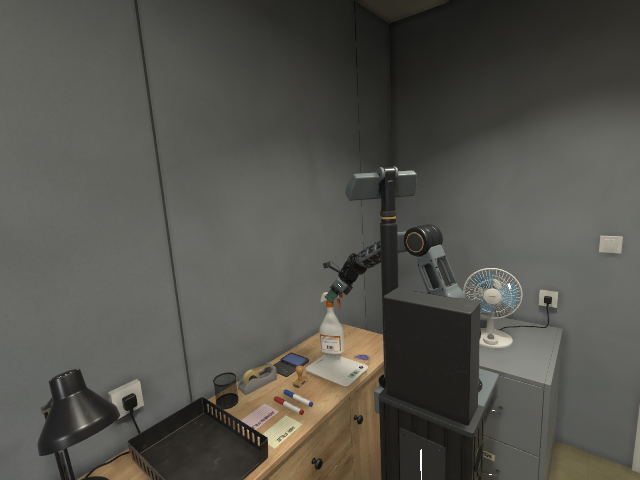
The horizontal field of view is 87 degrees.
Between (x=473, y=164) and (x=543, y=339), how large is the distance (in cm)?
102.8

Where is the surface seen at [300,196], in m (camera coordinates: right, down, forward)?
(-0.094, -0.209, 1.632)

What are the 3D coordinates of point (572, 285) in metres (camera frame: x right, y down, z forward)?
(1.350, 0.243, 1.814)

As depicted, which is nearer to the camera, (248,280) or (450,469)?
(450,469)

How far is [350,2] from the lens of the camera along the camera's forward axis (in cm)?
184.0

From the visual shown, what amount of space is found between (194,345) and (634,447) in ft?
7.42

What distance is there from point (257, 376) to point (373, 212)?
1.25m

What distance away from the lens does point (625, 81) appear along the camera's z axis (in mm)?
1552

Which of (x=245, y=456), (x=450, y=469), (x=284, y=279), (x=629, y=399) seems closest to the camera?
(x=450, y=469)

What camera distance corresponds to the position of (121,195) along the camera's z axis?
3.333 ft

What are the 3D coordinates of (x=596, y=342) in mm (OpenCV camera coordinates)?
(1460, 541, 1792)

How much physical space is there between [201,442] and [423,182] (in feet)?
6.11

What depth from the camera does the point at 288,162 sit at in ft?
5.10

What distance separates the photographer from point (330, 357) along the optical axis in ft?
4.92

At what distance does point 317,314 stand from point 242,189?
797mm

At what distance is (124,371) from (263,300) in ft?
1.91

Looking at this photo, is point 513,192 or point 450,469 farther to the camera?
point 513,192

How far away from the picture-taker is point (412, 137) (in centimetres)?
221.6

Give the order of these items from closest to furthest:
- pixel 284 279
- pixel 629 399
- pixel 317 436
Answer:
pixel 317 436
pixel 284 279
pixel 629 399

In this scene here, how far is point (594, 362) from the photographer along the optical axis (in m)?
1.81

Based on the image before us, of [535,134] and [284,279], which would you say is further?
[535,134]

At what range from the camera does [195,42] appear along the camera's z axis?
1.17 meters

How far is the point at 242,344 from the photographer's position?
4.643 ft
